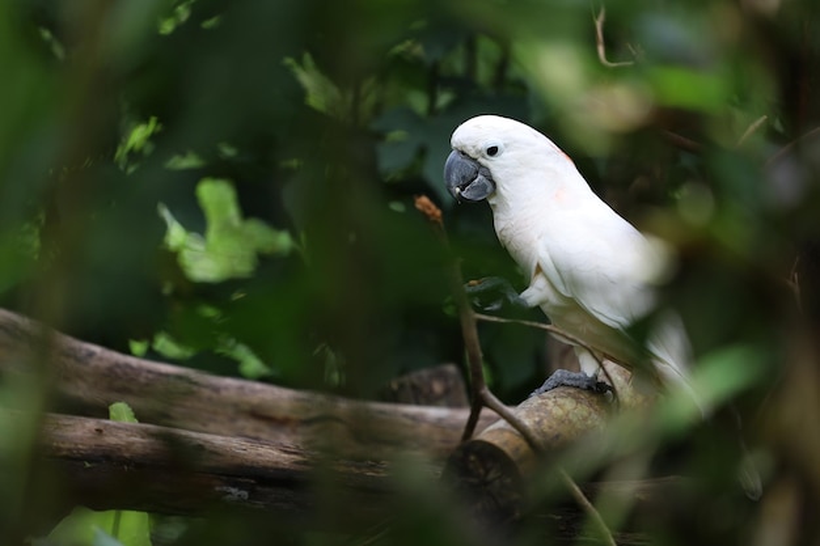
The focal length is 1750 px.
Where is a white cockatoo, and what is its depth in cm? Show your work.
Pixel: (575, 257)
Endpoints: (468, 121), (759, 495)
Apparent size = √((759 − 468)² + (495 − 121)²) = 474 px
Real size ≈ 46.8 cm
Depth = focal length × real size ÷ apparent size = 1750 × 46.8 ÷ 474 = 172.8 cm
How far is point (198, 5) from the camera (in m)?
0.961
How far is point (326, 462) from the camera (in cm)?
90.2
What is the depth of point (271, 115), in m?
0.949
